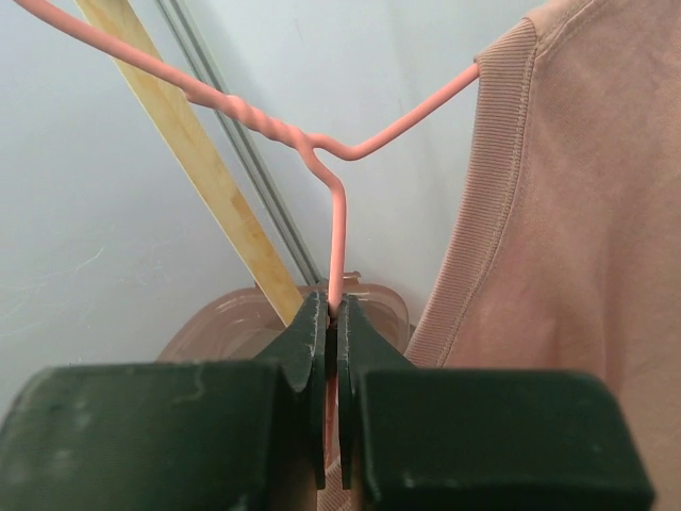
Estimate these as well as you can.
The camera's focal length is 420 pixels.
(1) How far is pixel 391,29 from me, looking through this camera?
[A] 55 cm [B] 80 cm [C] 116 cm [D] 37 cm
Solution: D
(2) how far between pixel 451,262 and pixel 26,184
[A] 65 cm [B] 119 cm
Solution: A
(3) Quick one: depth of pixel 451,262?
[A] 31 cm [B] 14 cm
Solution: B
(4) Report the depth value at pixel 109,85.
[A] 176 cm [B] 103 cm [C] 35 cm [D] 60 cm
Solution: D
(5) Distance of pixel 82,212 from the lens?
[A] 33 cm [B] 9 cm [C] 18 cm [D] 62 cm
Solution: D
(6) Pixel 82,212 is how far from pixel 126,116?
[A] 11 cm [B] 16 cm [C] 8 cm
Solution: B
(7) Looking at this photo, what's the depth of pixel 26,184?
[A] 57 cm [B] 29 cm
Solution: A
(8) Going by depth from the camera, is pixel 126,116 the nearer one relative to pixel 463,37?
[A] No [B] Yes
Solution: A
